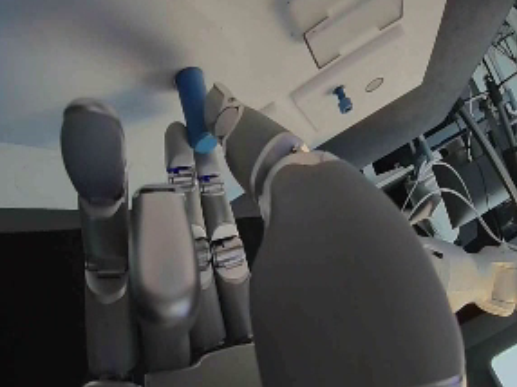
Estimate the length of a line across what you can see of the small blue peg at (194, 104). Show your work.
True size: about 4.4 cm
Endpoints: (186, 67), (206, 152)
Size in pixels = sqrt((206 - 186)^2 + (152 - 67)^2) = 87 px
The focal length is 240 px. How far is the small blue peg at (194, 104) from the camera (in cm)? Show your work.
Depth = focal length * true size / size in pixels = 240 * 4.4 / 87 = 12.1 cm
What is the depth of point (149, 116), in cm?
16.0
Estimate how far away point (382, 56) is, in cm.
19.9
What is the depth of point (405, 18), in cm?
16.6
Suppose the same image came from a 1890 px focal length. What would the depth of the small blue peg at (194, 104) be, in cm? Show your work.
Depth = focal length * true size / size in pixels = 1890 * 4.4 / 87 = 95.6 cm
